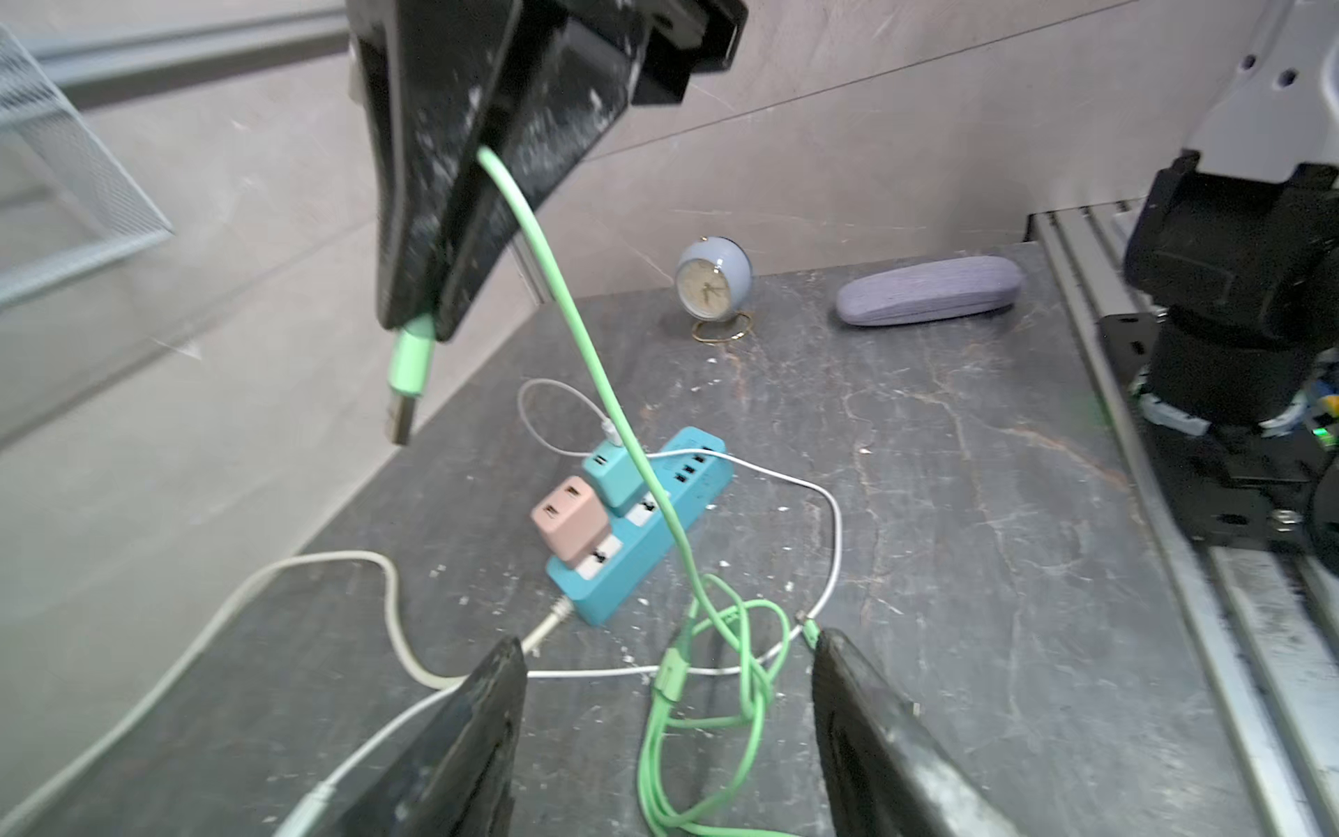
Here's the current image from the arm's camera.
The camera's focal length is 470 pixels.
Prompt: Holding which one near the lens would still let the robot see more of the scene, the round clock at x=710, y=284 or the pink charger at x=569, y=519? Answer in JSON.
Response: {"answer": "the pink charger"}

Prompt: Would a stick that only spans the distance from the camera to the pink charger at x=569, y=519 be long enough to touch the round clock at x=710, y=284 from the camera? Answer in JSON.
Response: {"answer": "no"}

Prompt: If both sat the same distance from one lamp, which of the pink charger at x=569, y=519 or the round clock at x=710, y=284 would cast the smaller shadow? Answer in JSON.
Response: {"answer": "the pink charger"}

